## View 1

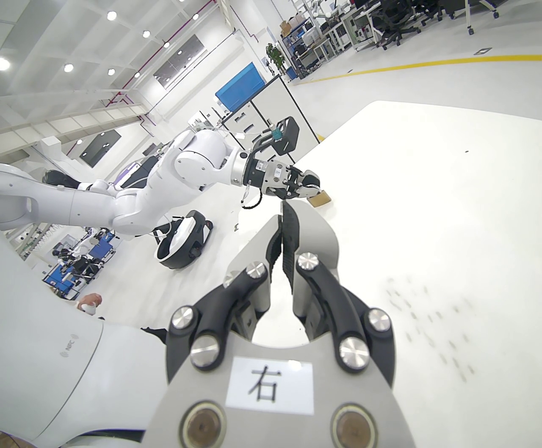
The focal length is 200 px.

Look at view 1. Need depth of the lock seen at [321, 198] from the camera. 44.1 cm
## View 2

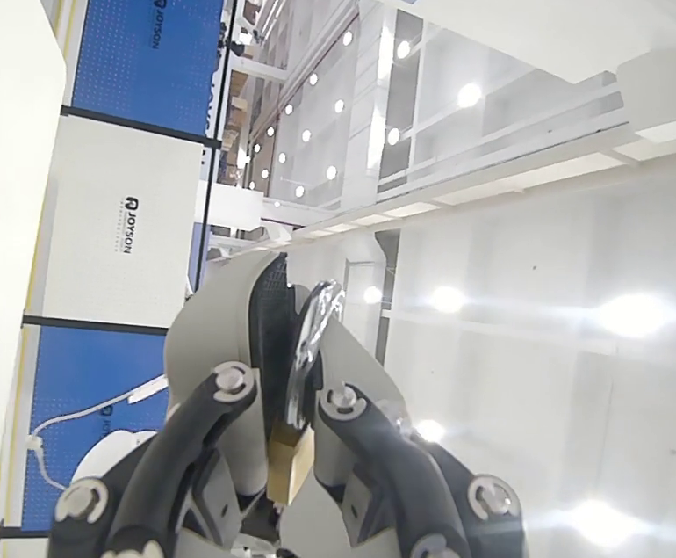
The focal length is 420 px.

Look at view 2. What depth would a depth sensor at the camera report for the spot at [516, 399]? 770.9 cm
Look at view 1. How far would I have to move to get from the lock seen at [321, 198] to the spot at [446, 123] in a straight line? 27.2 cm
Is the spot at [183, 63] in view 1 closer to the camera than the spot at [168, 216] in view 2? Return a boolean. false
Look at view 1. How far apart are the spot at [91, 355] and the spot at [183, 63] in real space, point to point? 738.6 cm
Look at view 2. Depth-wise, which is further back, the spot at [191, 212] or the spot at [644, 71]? the spot at [644, 71]
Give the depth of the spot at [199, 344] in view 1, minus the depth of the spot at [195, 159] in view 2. -297.0 cm
